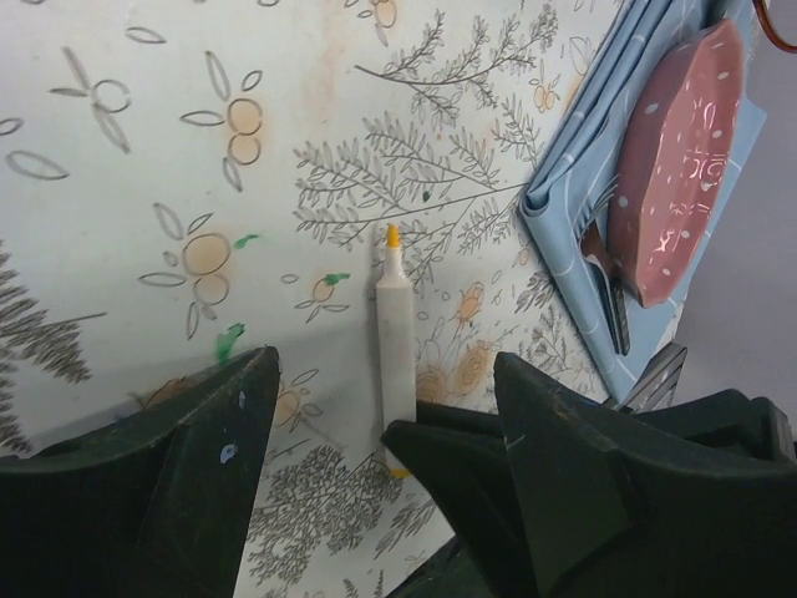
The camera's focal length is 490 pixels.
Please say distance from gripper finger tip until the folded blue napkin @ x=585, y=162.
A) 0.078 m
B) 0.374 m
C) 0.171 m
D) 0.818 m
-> C) 0.171 m
